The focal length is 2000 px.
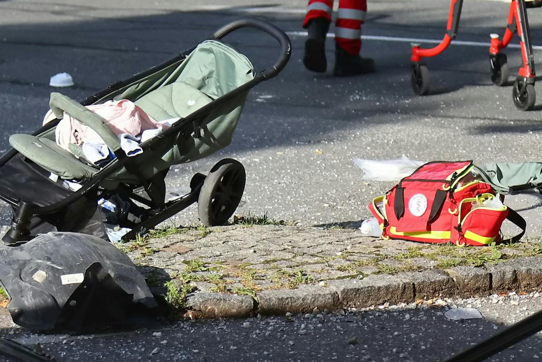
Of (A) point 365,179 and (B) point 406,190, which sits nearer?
(B) point 406,190

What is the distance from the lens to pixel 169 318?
780cm

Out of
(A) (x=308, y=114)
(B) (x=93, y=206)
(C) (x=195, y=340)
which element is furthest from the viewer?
(A) (x=308, y=114)

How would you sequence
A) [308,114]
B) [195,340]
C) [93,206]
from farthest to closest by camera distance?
1. [308,114]
2. [93,206]
3. [195,340]

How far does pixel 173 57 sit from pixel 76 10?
14940 mm

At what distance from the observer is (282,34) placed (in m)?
10.0

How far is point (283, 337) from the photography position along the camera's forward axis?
296 inches

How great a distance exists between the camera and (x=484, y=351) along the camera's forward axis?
559 cm

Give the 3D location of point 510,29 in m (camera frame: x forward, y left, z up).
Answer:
(17.00, -2.03, 1.29)

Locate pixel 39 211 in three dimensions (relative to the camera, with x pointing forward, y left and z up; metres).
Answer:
(8.71, 1.01, -0.13)

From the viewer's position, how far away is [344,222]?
35.5ft

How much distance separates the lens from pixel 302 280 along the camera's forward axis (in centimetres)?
818

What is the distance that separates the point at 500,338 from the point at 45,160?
12.4ft

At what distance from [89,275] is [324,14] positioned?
35.9ft

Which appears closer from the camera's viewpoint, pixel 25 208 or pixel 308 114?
pixel 25 208

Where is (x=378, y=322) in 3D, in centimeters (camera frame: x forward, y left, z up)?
(783, -42, -55)

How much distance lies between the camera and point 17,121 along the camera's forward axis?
591 inches

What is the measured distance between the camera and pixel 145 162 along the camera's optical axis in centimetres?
922

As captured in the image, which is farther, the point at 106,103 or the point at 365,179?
the point at 365,179

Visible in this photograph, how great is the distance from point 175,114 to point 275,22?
1375 centimetres

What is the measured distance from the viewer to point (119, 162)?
29.4 ft

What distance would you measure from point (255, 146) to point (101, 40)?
8.14 m

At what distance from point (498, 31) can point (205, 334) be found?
16.0m
